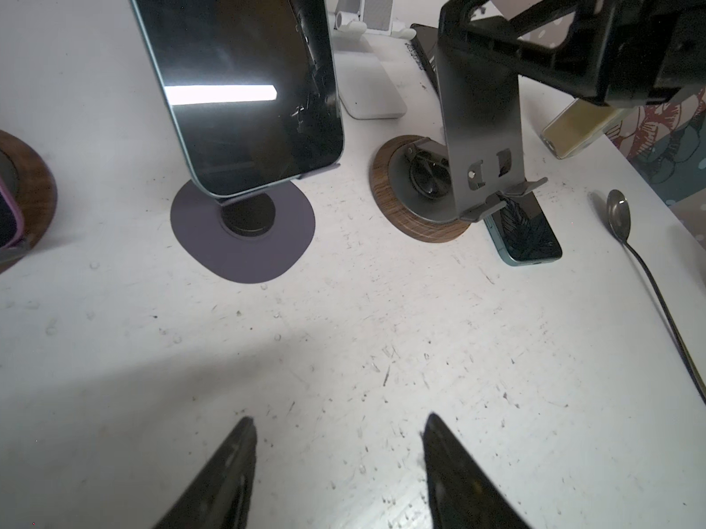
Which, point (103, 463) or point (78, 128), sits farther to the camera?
point (78, 128)

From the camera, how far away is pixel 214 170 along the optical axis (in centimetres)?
11.1

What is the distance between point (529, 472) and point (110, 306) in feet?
0.822

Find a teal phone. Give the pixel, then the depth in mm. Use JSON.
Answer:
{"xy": [523, 236], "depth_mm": 272}

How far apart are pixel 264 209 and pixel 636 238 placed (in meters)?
0.420

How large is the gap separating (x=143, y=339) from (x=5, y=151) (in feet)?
0.381

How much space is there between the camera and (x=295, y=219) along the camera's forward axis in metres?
0.199

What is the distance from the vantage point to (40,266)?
13.5cm

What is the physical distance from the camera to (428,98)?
326 millimetres

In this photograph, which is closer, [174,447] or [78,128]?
[174,447]

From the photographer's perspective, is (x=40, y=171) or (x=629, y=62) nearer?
(x=629, y=62)

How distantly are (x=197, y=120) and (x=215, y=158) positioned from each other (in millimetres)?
13

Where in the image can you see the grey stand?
[482,115]

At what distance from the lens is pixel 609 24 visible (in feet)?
0.331

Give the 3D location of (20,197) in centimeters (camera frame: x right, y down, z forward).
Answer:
(-16.2, -3.1, 13.6)

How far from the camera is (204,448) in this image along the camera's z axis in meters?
0.132

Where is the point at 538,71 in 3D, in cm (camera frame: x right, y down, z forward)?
(7.4, -7.3, 12.2)

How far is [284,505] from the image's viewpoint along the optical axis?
13.5 centimetres

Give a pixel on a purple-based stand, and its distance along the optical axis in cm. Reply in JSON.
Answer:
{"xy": [200, 243], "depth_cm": 16.9}

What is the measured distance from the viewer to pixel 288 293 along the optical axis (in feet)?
0.579
